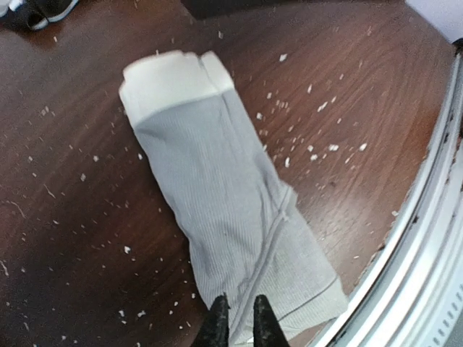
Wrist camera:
How far should the jaws open to grab the cloth @ <253, 243>? Write numbers in words.
Answer:
eight centimetres
